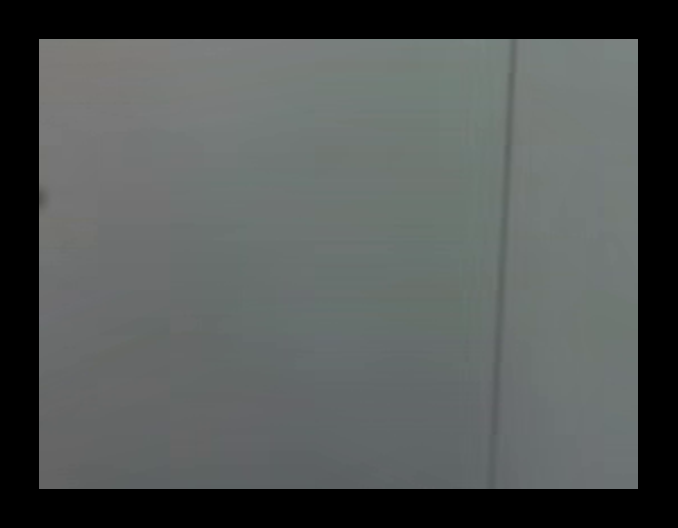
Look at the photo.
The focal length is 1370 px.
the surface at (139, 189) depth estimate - 0.485 m
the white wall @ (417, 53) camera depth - 0.568 m
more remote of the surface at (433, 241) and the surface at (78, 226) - The surface at (433, 241)
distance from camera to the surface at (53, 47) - 0.464 m
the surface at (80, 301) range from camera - 0.471 m
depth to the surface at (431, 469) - 0.574 m
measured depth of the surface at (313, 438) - 0.534 m
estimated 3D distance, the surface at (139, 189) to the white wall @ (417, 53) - 0.145 m
